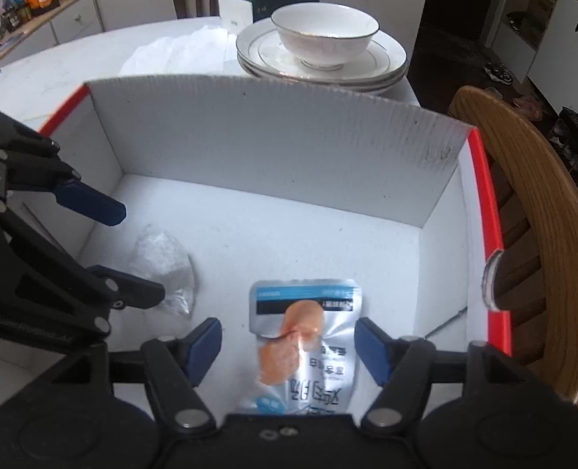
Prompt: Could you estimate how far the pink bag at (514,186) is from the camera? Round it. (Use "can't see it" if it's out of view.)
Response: can't see it

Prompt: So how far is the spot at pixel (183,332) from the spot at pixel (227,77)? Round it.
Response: 17 cm

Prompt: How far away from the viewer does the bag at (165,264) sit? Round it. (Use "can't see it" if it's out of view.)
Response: 20 cm

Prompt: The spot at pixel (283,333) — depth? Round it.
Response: 18 cm

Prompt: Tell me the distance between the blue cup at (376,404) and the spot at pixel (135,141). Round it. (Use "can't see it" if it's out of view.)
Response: can't see it

